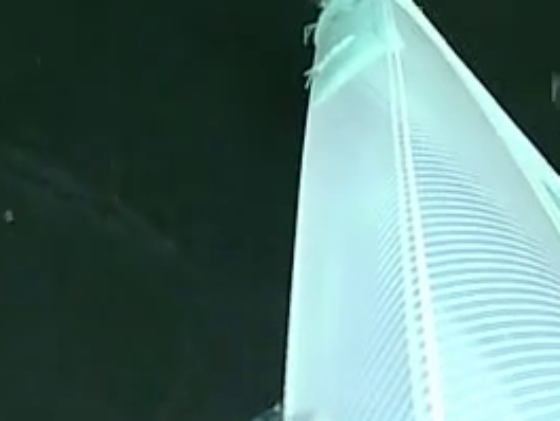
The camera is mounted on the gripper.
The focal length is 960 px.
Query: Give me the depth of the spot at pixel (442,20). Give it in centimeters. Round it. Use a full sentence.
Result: From the viewpoint of this photo, the spot at pixel (442,20) is 26 centimetres away.
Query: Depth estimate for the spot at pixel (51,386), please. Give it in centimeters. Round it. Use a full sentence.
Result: From the look of it, the spot at pixel (51,386) is 25 centimetres from the camera.
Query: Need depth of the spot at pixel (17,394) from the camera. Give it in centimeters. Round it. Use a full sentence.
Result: The camera is separated from the spot at pixel (17,394) by 25 centimetres.
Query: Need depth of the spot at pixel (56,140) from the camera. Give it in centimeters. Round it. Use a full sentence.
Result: In camera coordinates, the spot at pixel (56,140) has a depth of 26 centimetres.
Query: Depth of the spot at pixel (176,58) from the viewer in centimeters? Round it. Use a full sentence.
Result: Measured from the camera, the spot at pixel (176,58) is 26 centimetres away.
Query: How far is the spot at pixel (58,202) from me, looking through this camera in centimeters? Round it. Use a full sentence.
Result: Along the camera's viewing axis, the spot at pixel (58,202) is 26 centimetres out.
